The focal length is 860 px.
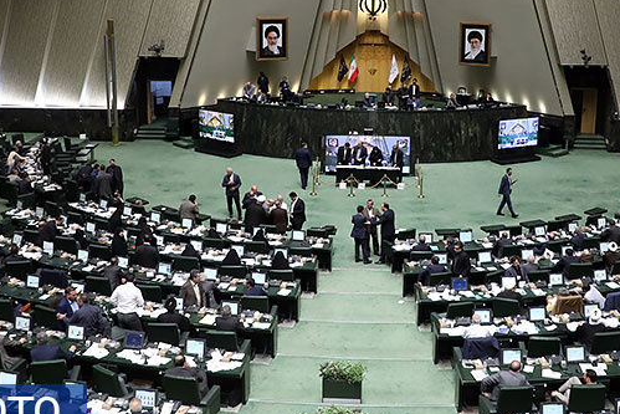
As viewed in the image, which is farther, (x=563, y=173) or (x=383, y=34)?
(x=383, y=34)

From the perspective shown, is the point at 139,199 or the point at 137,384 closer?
the point at 137,384

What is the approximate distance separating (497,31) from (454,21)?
2127 millimetres

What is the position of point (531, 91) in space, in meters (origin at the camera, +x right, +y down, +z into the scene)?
(8.36, -4.36, 31.90)

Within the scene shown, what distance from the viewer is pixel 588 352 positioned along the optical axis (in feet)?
40.0

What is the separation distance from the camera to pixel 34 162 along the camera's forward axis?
79.9 ft

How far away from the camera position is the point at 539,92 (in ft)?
104

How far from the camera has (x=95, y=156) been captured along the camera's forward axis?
29868 millimetres

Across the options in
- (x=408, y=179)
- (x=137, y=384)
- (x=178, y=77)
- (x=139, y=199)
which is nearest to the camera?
(x=137, y=384)

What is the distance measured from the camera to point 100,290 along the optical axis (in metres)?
14.7

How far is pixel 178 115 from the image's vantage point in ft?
106

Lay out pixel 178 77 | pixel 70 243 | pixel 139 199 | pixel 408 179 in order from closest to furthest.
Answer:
pixel 70 243, pixel 139 199, pixel 408 179, pixel 178 77

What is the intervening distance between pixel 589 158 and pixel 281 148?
10.8 metres

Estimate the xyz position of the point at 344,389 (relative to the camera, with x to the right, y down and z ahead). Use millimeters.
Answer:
(480, 2441, 11860)

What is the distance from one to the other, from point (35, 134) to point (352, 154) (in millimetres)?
12814

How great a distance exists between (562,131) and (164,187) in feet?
48.6

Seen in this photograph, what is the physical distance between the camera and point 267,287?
1490 cm

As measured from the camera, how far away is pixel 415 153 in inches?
1081

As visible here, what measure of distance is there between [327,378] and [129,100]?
74.4 feet

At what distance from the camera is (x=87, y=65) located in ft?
104

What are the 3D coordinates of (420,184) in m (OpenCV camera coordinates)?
(3.21, -0.66, 24.83)

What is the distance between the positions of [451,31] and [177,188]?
544 inches

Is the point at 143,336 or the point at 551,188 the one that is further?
the point at 551,188
